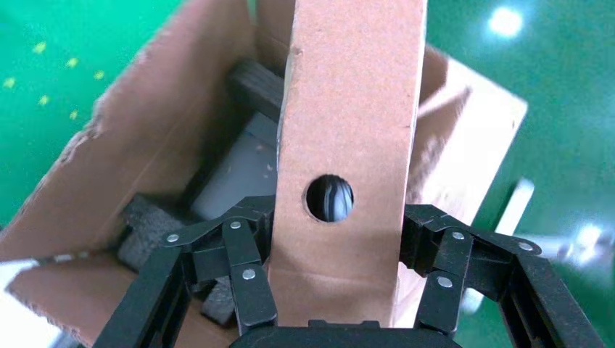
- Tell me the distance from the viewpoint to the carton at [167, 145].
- Roughly 0.458m
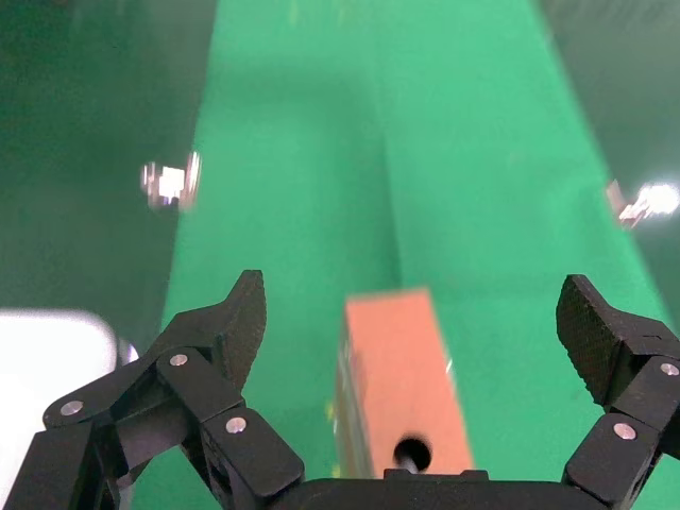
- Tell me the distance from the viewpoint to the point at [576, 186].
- Roughly 0.587m
